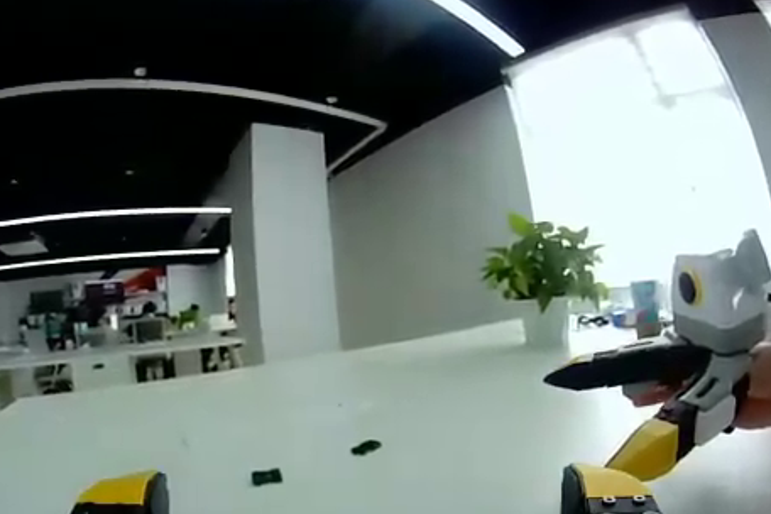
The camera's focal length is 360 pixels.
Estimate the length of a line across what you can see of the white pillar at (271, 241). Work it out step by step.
Real size ≈ 82.6 cm
Opposite edges: (232, 245), (329, 237)
Size in pixels = sqrt((329 - 232)^2 + (245 - 237)^2) = 97 px
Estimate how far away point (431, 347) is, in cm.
107.9
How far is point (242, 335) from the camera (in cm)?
294.2
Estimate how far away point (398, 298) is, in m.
3.365
